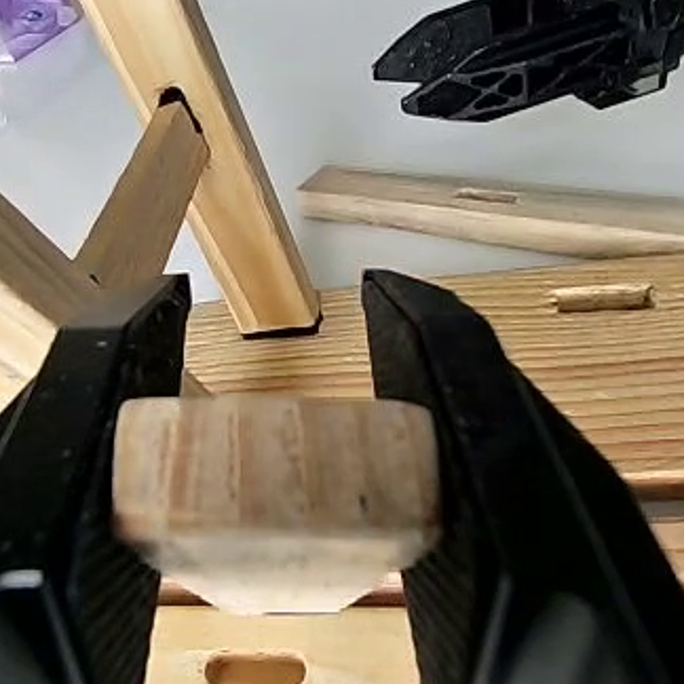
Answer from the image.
I'm curious how wide the short wooden crossbar is.
about 1.2 inches

